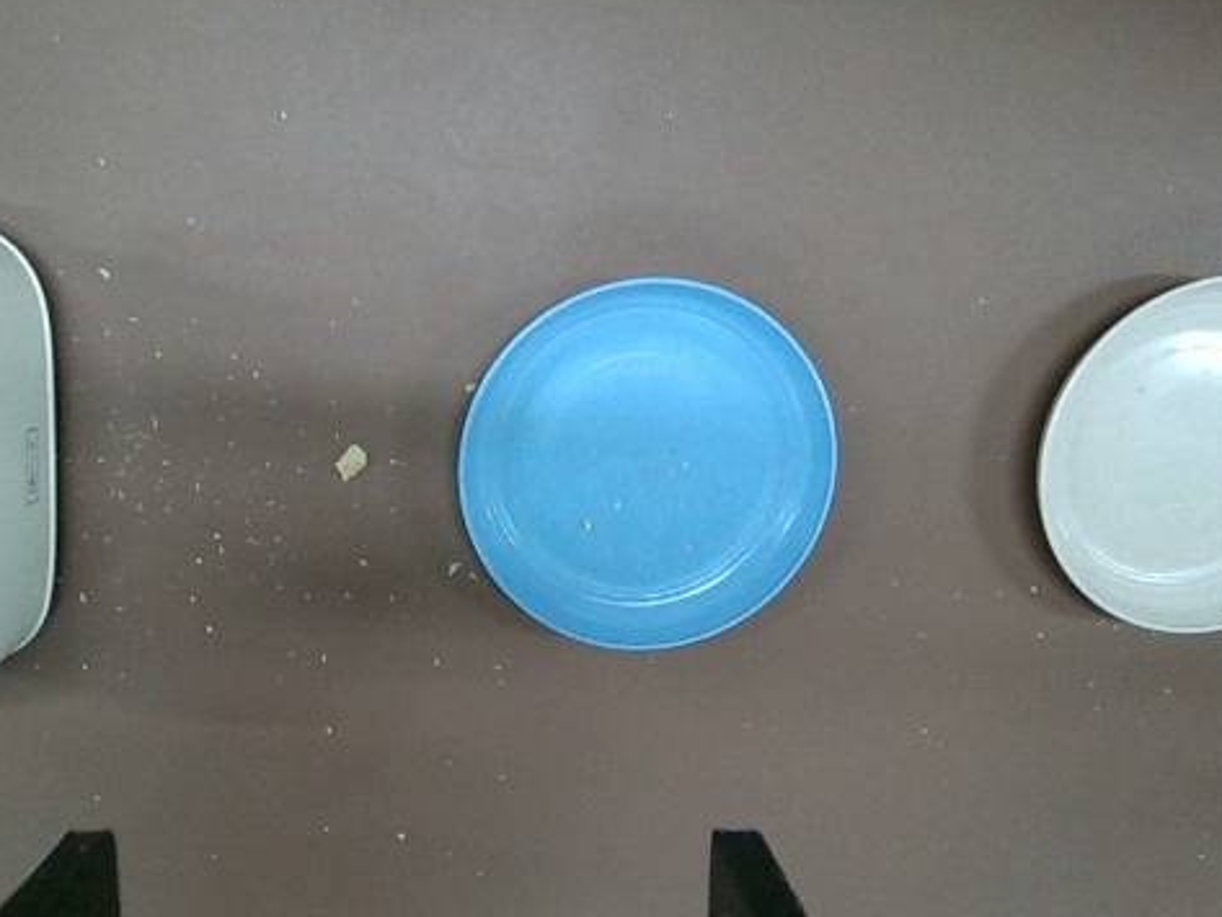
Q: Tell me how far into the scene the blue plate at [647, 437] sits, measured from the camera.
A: 53.7 cm
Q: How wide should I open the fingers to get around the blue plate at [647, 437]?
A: 19.8 cm
